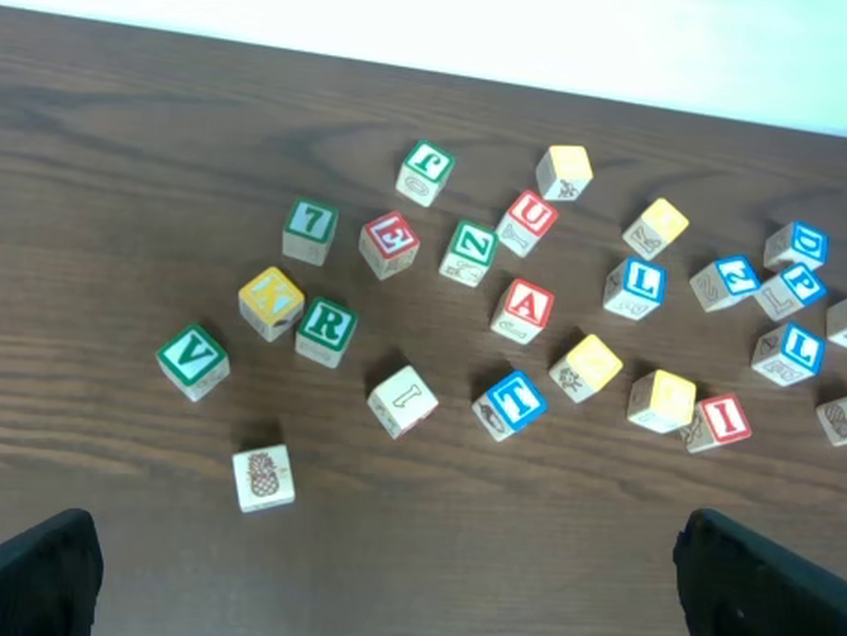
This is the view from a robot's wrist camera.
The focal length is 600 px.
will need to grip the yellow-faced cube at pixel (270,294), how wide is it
around 1.4 in
